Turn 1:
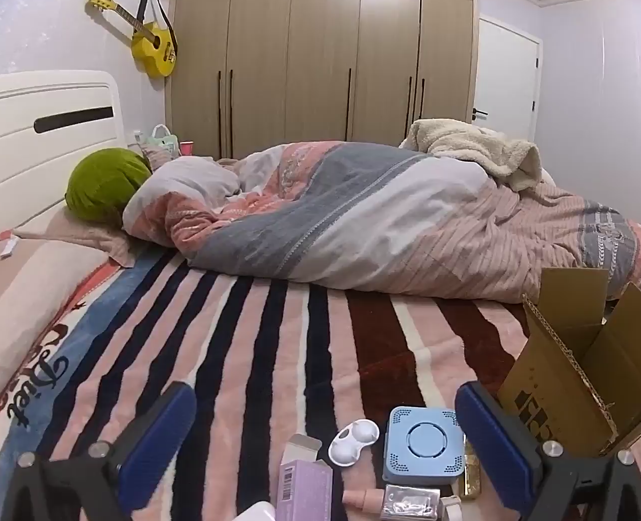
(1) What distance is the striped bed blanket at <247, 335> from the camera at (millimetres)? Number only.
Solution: 418
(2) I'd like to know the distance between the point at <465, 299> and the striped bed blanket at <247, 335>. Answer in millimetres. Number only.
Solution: 368
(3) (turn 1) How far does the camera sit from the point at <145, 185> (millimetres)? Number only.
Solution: 564
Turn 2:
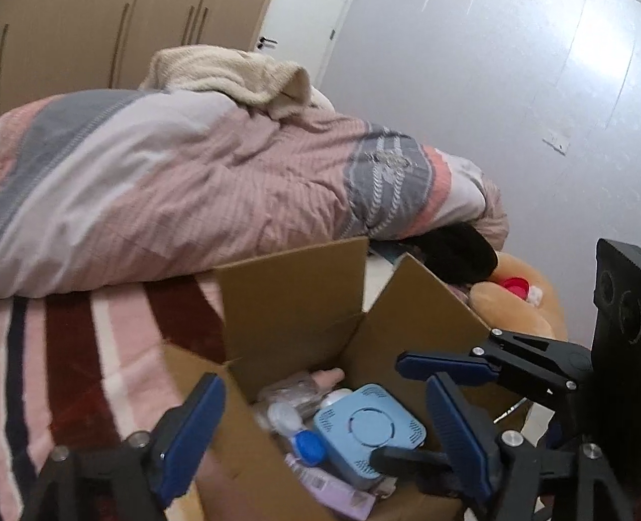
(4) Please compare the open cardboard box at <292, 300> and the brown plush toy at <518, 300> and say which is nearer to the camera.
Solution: open cardboard box
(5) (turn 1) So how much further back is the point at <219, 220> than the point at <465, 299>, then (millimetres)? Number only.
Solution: 134
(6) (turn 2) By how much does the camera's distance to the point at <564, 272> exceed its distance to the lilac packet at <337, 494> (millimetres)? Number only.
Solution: 1189
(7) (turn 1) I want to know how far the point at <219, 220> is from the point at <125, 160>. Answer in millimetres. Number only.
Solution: 314
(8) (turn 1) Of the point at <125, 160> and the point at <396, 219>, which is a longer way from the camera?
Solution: point at <125, 160>
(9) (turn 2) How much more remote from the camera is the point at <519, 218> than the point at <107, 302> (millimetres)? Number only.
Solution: 1251
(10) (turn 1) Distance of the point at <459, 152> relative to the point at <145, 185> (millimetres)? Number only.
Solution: 756
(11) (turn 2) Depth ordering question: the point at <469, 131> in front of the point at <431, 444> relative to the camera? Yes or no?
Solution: No
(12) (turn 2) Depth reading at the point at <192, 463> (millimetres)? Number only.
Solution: 74
